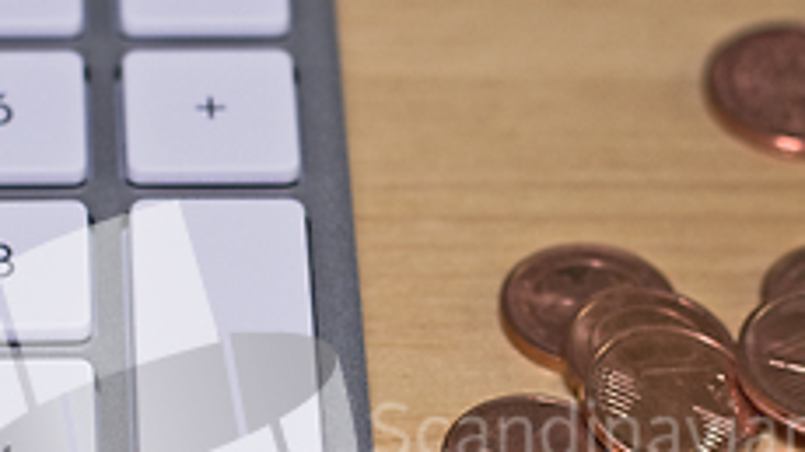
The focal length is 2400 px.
How wide do my fingers need to spread to hold the plus sign key near x=211, y=117?

16 mm

Give me the depth of the blank white key near x=225, y=369.

206 mm

